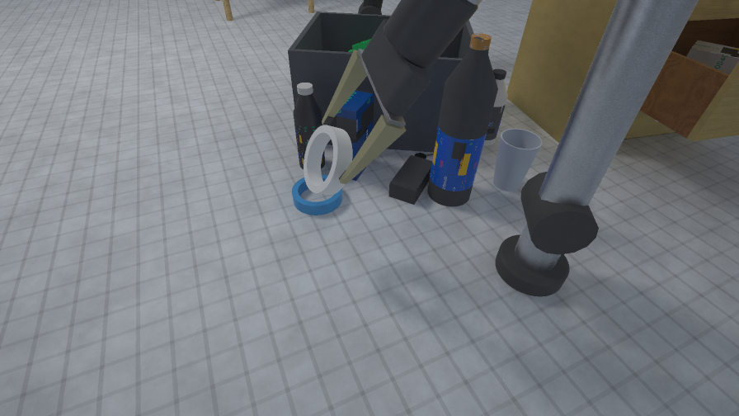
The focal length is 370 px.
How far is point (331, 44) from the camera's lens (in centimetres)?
102.7

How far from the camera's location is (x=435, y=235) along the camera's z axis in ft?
2.240

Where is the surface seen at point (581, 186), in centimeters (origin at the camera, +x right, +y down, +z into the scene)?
(26.7, -2.7, 46.5)

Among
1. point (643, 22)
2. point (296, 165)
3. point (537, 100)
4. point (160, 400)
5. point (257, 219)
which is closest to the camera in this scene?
point (643, 22)

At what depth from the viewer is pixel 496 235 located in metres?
0.686

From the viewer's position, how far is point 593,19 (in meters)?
0.783

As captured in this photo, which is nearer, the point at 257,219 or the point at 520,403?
the point at 520,403

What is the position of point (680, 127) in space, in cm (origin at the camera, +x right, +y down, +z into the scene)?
(55.3, -14.3, 66.0)

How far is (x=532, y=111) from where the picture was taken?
3.332 feet

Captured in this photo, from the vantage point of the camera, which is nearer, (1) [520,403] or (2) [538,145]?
(1) [520,403]

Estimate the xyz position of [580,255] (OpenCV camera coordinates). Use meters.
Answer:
(0.372, 0.084, 0.654)

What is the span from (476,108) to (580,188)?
21.3cm

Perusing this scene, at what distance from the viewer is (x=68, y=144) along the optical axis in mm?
883

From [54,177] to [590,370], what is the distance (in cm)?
104.6

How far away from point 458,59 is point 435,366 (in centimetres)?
57.3

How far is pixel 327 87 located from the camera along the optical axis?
80.7 centimetres

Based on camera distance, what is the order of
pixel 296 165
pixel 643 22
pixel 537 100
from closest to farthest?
pixel 643 22
pixel 296 165
pixel 537 100

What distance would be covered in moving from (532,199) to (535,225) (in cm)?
4.8

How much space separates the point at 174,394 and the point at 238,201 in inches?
14.60

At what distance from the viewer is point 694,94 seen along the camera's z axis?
0.629 metres

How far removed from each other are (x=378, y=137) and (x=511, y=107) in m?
0.795

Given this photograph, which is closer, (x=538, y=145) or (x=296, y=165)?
(x=538, y=145)

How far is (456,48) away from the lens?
1003 mm
